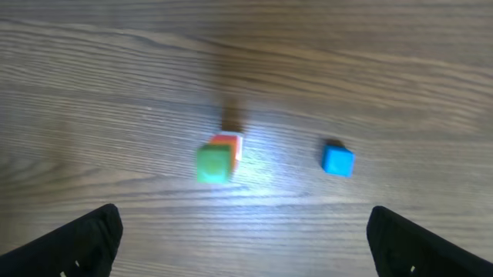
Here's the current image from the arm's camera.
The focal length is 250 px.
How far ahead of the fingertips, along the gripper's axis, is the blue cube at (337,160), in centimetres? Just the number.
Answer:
15.0
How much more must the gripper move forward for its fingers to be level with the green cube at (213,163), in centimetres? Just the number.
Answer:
8.4
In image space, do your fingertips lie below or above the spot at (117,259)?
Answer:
above
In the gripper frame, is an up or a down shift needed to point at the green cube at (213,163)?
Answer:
down
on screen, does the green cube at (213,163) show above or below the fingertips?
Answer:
above
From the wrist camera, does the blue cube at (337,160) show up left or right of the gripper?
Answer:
right
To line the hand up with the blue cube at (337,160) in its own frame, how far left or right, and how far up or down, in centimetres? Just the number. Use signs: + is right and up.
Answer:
9.2, -6.8
